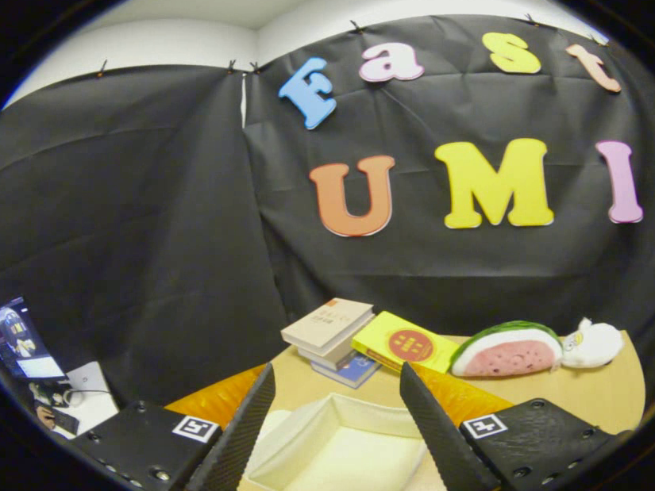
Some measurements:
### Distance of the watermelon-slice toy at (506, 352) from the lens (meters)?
0.435

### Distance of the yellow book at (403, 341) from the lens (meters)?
0.611

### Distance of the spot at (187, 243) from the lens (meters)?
0.866

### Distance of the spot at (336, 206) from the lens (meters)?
0.968

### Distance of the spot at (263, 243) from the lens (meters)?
1.095

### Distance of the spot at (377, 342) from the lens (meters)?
0.610

